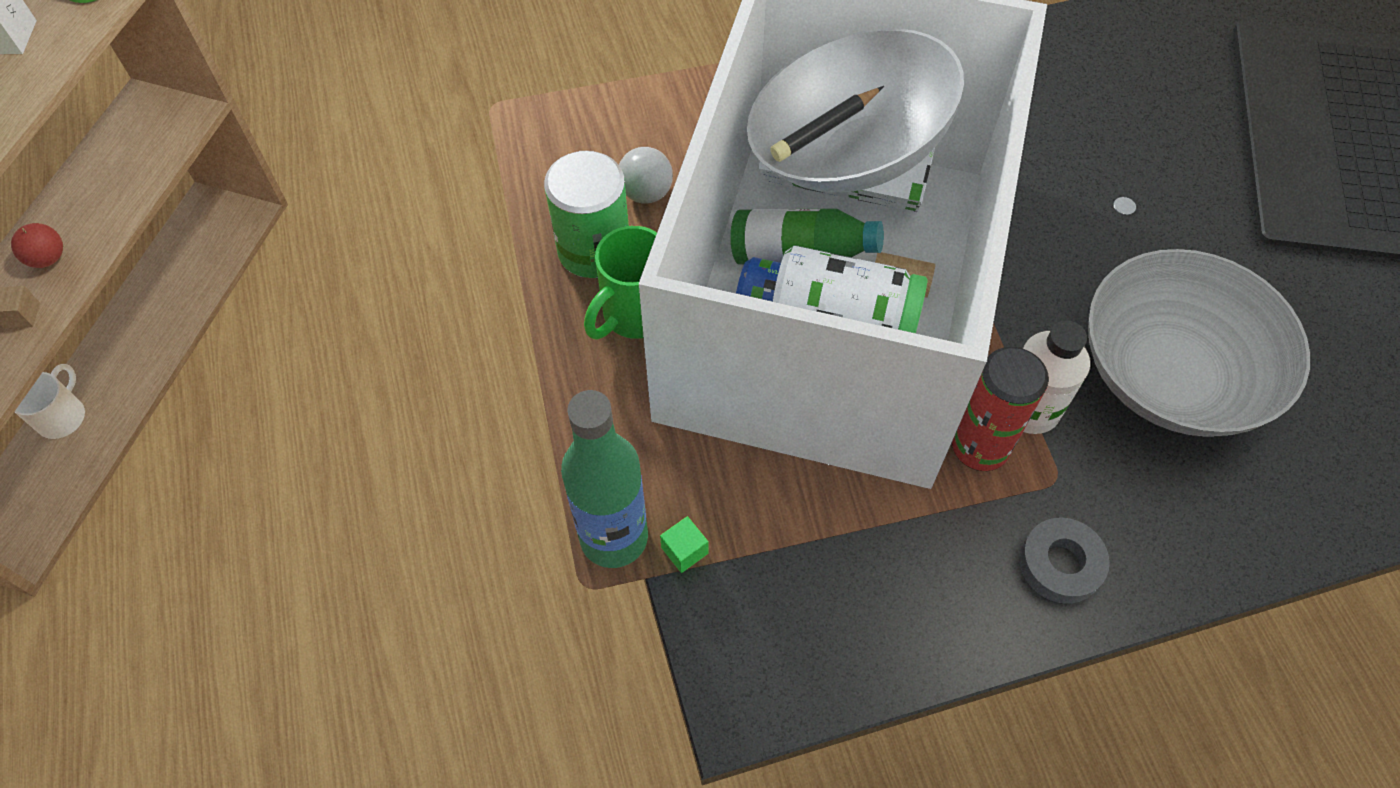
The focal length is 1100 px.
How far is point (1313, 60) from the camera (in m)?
1.22
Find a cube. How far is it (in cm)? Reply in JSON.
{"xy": [684, 544], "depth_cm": 92.1}
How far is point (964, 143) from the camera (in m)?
1.12
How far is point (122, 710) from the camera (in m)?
1.69
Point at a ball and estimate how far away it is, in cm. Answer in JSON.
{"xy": [646, 174], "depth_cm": 109.0}
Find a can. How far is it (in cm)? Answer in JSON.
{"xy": [584, 207], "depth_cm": 99.5}
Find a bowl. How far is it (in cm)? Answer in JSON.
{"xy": [1197, 343], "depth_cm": 104.7}
